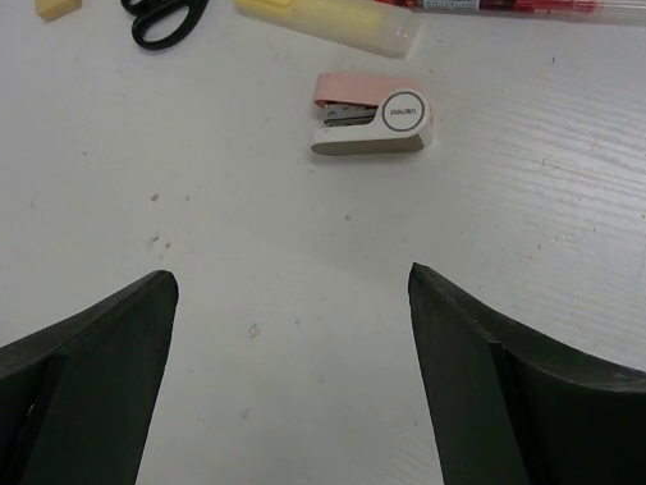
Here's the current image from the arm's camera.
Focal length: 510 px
Which one is the hand closer to, the yellow highlighter located at (320, 13) or the pink-and-white stapler located at (371, 122)?
a: the pink-and-white stapler b: the yellow highlighter

a

